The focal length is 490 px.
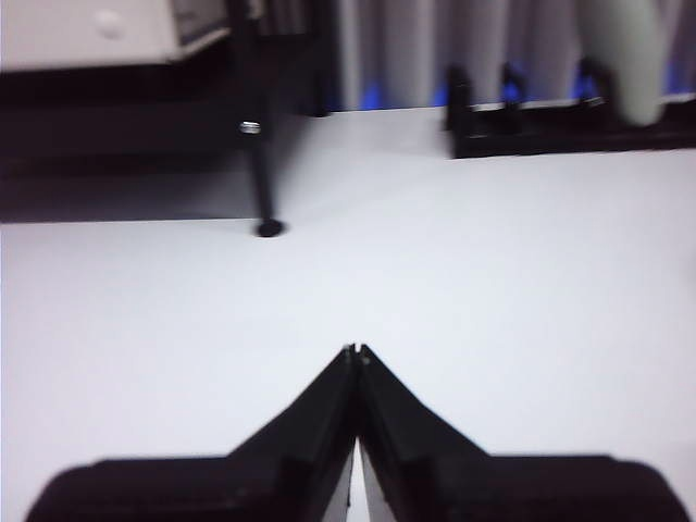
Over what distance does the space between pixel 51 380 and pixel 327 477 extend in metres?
0.276

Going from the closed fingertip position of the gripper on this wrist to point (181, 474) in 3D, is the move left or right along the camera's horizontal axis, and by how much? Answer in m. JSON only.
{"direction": "left", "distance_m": 0.019}

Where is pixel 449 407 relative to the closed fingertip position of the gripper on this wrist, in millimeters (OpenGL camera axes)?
(49, -50, -127)

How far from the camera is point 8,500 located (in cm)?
22.9

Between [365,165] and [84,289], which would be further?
[365,165]

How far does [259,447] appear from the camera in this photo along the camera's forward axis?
80 mm

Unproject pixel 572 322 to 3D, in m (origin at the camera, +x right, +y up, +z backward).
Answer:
(0.135, -0.038, -0.310)

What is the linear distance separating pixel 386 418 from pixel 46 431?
250 millimetres

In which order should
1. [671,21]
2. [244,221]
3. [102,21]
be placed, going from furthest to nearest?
1. [671,21]
2. [244,221]
3. [102,21]

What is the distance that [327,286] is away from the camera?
35.9cm

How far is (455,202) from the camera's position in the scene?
0.464 metres

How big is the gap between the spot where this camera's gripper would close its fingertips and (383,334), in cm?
18.0

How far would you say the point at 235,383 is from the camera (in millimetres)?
283

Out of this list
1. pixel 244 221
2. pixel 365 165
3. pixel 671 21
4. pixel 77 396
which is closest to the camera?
pixel 77 396

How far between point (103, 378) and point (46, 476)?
0.064 metres

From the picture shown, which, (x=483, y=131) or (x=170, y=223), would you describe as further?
(x=483, y=131)

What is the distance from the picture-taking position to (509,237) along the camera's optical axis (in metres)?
0.404

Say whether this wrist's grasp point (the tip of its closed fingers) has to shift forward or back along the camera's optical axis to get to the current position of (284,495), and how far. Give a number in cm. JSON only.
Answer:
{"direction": "back", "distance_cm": 7.8}

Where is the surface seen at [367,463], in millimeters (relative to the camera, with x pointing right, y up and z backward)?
(2, -43, -105)

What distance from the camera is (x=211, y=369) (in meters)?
0.294

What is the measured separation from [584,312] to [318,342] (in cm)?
17.1

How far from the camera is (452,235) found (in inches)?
16.20

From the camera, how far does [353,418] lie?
0.369 ft

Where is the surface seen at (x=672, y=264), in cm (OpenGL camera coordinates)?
(22.7, -0.2, -35.6)

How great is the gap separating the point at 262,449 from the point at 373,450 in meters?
0.025

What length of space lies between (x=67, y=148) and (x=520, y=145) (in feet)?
1.447

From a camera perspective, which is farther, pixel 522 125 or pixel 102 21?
pixel 522 125
